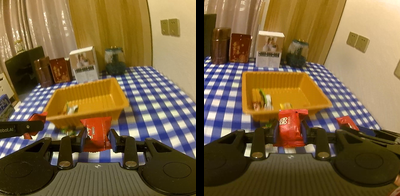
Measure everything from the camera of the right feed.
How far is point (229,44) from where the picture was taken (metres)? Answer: About 0.453 metres.
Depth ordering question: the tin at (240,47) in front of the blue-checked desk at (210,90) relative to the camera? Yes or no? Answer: No.
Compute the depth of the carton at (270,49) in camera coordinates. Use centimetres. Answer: About 51.7 centimetres.
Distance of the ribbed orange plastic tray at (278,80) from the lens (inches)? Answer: About 17.5 inches.
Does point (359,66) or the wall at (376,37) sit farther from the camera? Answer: Point (359,66).
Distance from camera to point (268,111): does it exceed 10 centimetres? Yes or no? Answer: Yes.
